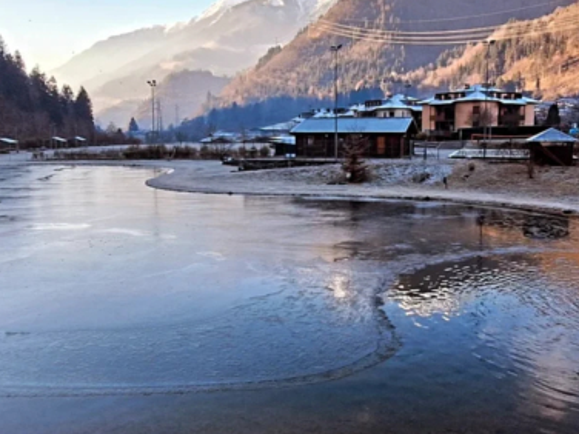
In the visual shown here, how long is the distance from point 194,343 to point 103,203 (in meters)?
24.1

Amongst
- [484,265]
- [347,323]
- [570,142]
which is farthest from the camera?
[570,142]

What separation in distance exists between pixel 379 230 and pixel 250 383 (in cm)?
1595

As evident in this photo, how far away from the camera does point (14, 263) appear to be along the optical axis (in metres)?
16.0

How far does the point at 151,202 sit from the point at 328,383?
86.0 ft

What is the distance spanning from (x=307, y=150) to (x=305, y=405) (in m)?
56.1

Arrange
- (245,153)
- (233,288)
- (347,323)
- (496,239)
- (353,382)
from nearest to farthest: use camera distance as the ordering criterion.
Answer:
1. (353,382)
2. (347,323)
3. (233,288)
4. (496,239)
5. (245,153)

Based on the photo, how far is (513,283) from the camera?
1485cm

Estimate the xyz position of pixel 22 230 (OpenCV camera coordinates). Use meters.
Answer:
(-11.06, 0.54, 22.19)

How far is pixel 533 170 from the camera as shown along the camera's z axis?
4117 centimetres

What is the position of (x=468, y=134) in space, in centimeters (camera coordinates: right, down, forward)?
(2387, -1109, 7889)

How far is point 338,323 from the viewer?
37.2ft

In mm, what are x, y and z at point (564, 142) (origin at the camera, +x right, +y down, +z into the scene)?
(19330, -5296, 42346)

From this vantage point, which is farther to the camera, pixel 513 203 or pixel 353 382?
pixel 513 203

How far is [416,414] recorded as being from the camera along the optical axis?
7.54m

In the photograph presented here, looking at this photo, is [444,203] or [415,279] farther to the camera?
[444,203]

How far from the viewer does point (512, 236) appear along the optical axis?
22.5 m

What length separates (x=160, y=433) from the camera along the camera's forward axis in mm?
6776

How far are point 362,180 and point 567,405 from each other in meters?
37.6

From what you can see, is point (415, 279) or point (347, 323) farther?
point (415, 279)

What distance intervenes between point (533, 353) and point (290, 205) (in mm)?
23682

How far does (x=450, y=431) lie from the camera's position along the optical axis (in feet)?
23.2

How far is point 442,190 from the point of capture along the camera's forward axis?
39.7 meters
